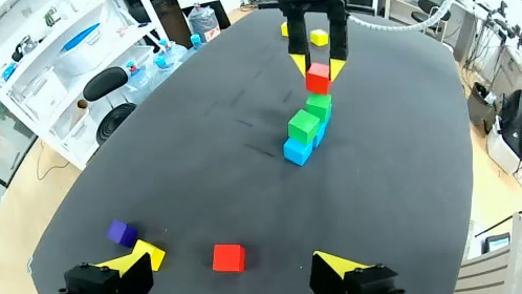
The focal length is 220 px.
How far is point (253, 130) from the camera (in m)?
0.346
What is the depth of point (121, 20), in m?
1.398
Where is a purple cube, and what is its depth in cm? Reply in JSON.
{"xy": [121, 232], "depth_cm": 27.8}
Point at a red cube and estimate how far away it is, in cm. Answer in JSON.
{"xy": [227, 255], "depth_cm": 23.3}
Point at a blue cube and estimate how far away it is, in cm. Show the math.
Location: (298, 152)
Edge pixels: (283, 150), (310, 154)
Span in the image = √((310 - 283)² + (154 - 150)²) = 27 px
Actual span ≈ 3.7 cm
Distance from the camera = focal length · actual span / span in the image = 220 · 3.7 / 27 = 30.1 cm
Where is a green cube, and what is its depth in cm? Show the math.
Location: (302, 126)
Edge pixels: (290, 120), (316, 133)
Span in the image = √((316 - 290)² + (133 - 120)²) = 29 px
Actual span ≈ 3.6 cm
Distance from the camera = focal length · actual span / span in the image = 220 · 3.6 / 29 = 27.3 cm
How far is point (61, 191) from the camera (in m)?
1.482
